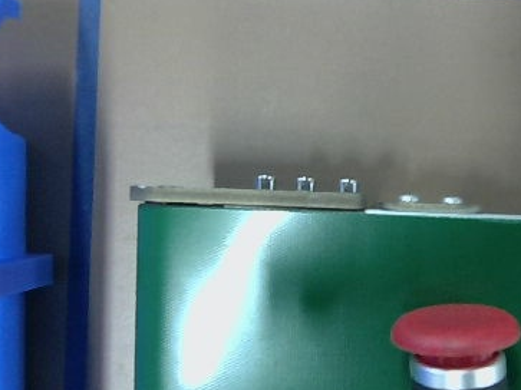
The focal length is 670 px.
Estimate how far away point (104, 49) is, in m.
0.293
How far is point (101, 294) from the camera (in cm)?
29.7
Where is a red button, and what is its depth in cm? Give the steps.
Pixel: (451, 336)
Edges: (391, 336), (520, 336)
Size in pixels = 520 - 391 = 129 px
Real size: about 4.3 cm
Depth = focal length * real size / size in pixels = 670 * 4.3 / 129 = 22.3 cm
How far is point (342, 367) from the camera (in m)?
0.227
